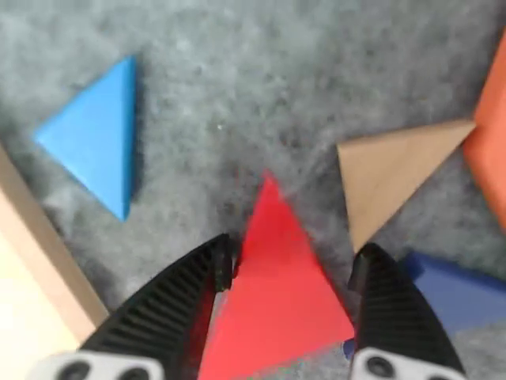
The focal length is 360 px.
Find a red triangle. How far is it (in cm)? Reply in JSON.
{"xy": [277, 304], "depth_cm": 12.4}
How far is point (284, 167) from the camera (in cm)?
10.7
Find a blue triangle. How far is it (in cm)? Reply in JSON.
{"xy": [96, 138], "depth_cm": 9.6}
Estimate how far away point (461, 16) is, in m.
0.089
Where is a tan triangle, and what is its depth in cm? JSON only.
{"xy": [387, 171], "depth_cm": 9.7}
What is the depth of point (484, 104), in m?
0.091
